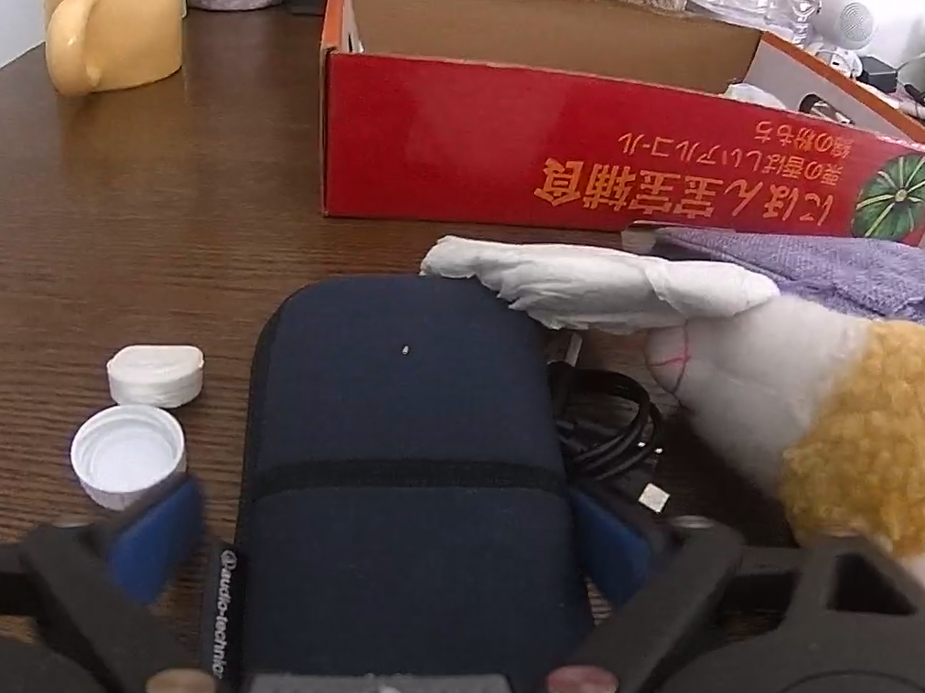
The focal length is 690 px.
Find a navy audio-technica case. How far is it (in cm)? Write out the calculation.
Pixel: (403, 469)
Opposite edges: (242, 472), (567, 482)
Apparent span = √((567 − 242)² + (482 − 472)²) = 325 px
Physical span ≈ 6.9 cm
Distance = focal length × physical span ÷ apparent span = 690 × 6.9 ÷ 325 = 14.6 cm
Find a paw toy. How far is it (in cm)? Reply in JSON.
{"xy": [919, 441], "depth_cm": 9.7}
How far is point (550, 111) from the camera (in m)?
0.248
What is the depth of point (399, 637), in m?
0.110
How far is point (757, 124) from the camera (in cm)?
25.0
